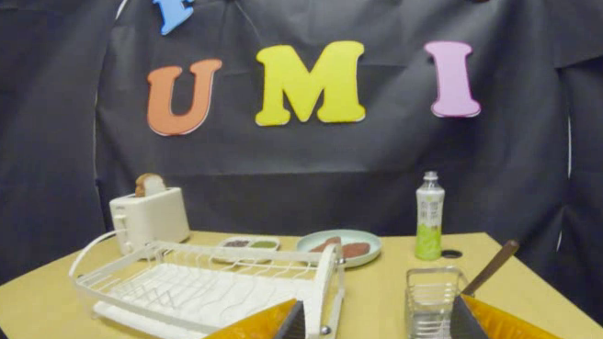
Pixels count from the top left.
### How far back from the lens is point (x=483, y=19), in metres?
roughly 0.746 m

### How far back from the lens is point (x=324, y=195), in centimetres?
roughly 89.6 cm

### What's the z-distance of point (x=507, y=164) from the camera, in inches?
roughly 30.7 in

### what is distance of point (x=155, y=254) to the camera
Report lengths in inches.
roughly 22.6 in

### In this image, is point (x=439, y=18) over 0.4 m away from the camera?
yes

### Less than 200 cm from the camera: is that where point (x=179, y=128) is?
yes

